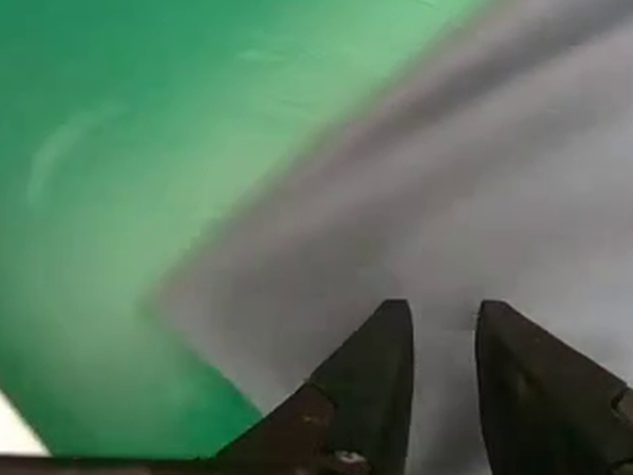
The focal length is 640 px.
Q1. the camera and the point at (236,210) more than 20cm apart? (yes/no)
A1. no

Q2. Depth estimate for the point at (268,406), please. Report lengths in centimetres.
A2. 11.8cm

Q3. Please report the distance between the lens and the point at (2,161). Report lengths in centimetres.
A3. 11.9cm

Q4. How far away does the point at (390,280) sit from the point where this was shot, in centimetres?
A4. 12.1cm

